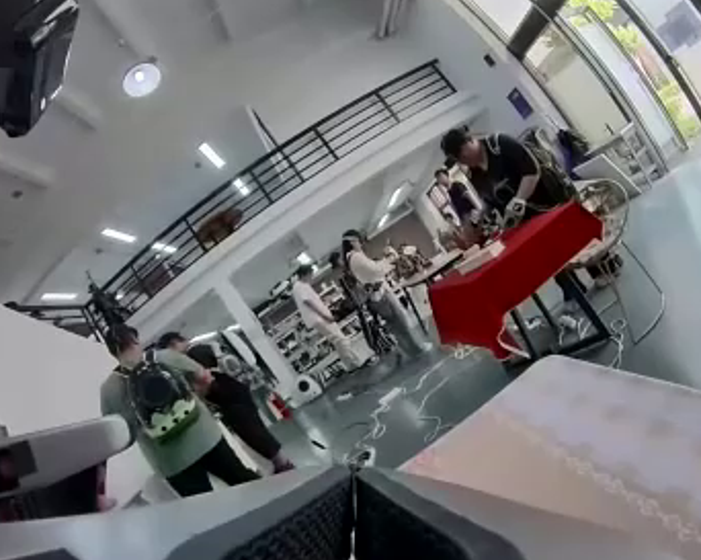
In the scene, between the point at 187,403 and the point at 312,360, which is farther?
the point at 312,360

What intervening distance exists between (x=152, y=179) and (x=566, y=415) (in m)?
7.33

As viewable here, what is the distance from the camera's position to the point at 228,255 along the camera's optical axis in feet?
15.32

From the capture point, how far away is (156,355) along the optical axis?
5.435 feet

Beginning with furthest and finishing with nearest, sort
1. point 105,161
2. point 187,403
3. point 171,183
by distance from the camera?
point 171,183 → point 105,161 → point 187,403

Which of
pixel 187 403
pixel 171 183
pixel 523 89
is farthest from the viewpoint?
pixel 171 183

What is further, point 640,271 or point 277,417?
point 277,417

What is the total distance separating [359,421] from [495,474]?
242.5 cm

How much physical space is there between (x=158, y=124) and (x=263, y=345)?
14.814ft

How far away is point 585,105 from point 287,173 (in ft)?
14.76

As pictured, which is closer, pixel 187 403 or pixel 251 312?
pixel 187 403

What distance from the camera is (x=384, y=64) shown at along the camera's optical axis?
513.2cm

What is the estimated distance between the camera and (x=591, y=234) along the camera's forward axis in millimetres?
1233

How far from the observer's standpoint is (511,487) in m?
0.33

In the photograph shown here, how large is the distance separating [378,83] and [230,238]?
12.122 feet

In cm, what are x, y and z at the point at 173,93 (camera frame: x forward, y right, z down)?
(483.2, -313.2, -340.1)

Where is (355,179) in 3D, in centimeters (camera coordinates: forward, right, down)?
(474.3, 7.7, -154.7)

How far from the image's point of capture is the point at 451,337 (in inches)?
69.06

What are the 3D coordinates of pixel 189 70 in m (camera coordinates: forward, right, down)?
(4.728, -2.800, -3.746)

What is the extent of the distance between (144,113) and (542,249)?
6.44 metres

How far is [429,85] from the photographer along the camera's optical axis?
4.97 m

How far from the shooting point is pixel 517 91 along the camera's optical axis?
3.90m

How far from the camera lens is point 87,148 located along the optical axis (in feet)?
14.99
